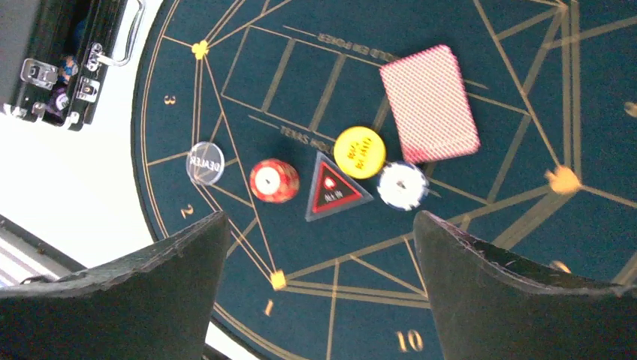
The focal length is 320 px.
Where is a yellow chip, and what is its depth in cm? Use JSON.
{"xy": [360, 152], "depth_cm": 32.5}
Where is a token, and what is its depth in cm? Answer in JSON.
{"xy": [333, 188], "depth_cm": 32.8}
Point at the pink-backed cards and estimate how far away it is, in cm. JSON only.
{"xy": [429, 103], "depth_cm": 29.8}
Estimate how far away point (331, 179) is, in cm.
32.9
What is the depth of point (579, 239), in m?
0.270
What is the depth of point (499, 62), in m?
0.297
